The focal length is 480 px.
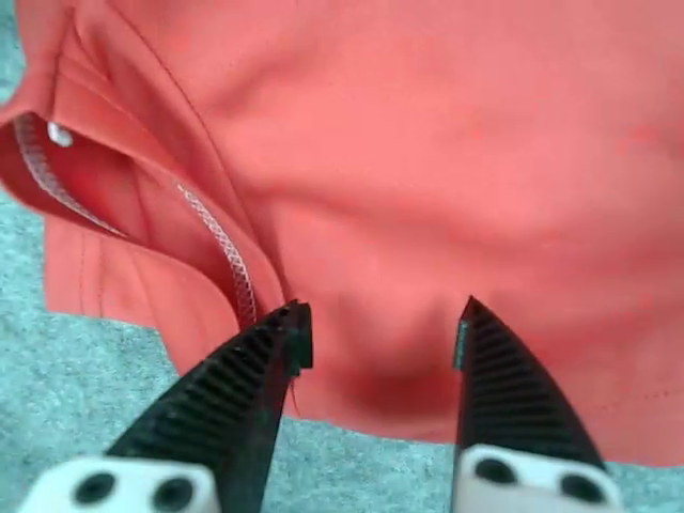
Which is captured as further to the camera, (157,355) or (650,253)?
(157,355)

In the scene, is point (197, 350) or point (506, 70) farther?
point (197, 350)

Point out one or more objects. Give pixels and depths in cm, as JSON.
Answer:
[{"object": "red shirt", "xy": [449, 140], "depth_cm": 13.1}]

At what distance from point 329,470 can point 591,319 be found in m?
0.120

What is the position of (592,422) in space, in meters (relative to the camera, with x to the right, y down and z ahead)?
(0.077, 0.052, 0.147)

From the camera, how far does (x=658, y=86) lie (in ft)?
0.389

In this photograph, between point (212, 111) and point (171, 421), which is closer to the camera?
point (171, 421)

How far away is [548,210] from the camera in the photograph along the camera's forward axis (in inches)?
5.25

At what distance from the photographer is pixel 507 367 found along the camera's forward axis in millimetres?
104

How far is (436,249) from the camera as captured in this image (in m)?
0.140

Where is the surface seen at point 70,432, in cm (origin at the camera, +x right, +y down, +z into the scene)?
(-11.1, 7.6, 20.3)

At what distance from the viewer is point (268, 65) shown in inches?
4.94

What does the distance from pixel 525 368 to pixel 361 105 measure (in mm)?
76

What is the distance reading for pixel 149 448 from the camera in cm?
8.2

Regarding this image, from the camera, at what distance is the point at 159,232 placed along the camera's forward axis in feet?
0.479

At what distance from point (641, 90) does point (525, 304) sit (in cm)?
6.3

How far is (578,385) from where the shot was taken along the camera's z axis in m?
0.146

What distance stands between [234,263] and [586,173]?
0.332 feet
